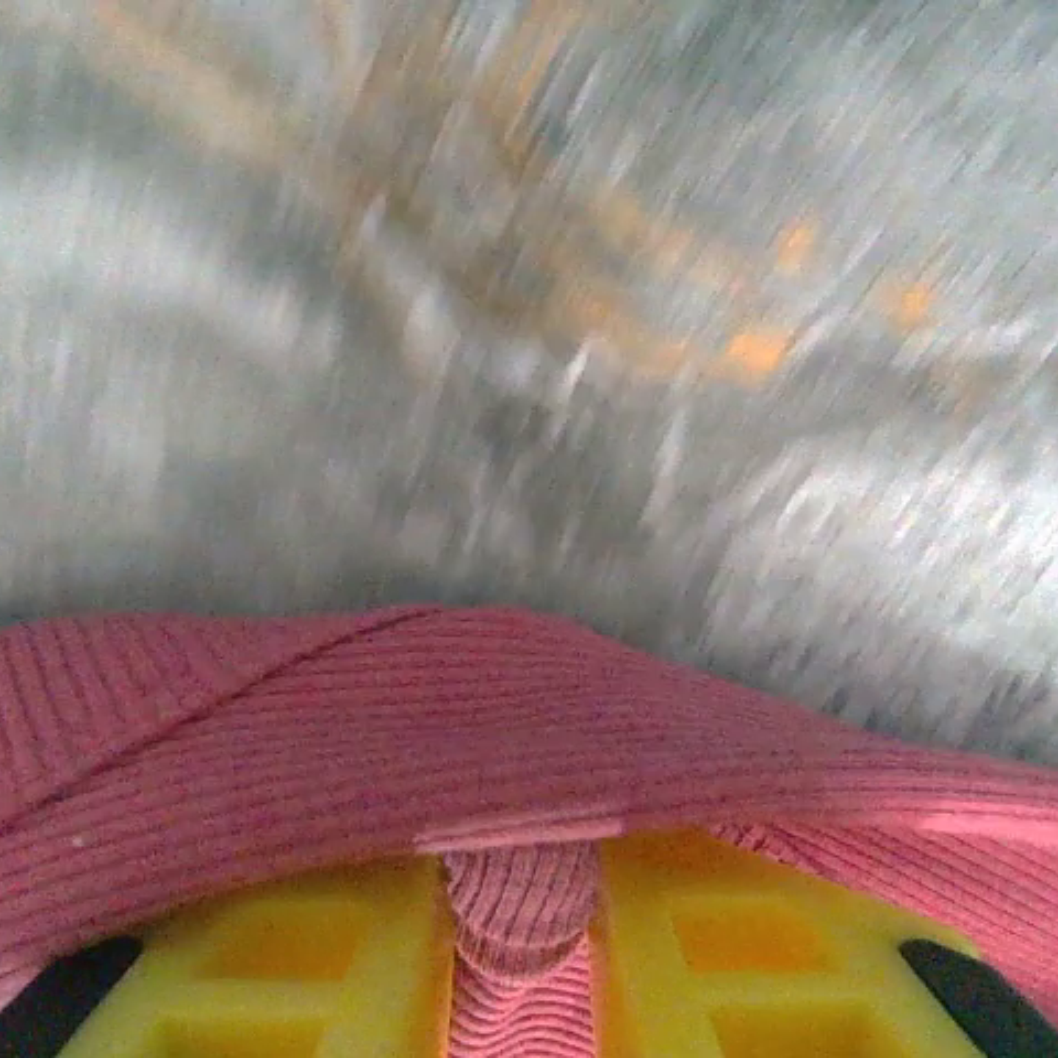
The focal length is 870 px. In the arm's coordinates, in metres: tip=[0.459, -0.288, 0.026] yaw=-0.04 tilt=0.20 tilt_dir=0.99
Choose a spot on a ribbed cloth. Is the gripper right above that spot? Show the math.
Ribbed cloth: at (14, 794)
Going straight down, the gripper lands at: (518, 855)
Gap right in the image ≈ -0.043 m
Gap up in the image ≈ 0.020 m
Image right, in the arm's axes = (cos(yaw), sin(yaw)) = (cos(-0.04), sin(-0.04)) = (0.999, -0.040)
Image up, in the arm's axes = (-sin(yaw), cos(yaw)) = (0.040, 0.999)
Move = gap right × image right + gap up × image up = -0.043 × (0.999, -0.040) + 0.020 × (0.040, 0.999) = (-0.042, 0.022) m
New position = tip + move = (0.459, -0.288) + (-0.042, 0.022) = (0.417, -0.266) m
Length of the move = √((-0.042)² + 0.022²) = 0.047 m
Lined up (within 0.02 m)? 0.047 ≥ 0.02, so no
